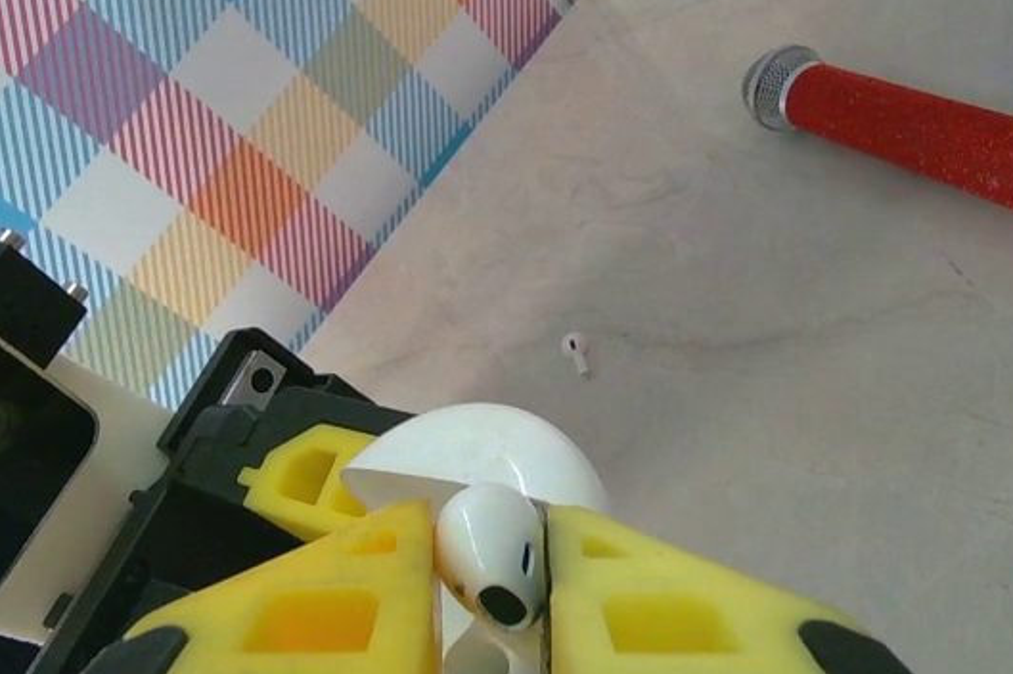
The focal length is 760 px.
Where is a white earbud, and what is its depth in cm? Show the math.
Location: (493, 548)
Edge pixels: (488, 483), (493, 628)
Size in the image = √((493 − 488)² + (628 − 483)²) = 145 px
Real size ≈ 1.5 cm
Depth = focal length × real size / size in the image = 760 × 1.5 / 145 = 7.9 cm
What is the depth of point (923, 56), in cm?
43.8
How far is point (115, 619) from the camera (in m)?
0.142
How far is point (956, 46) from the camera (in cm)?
42.6
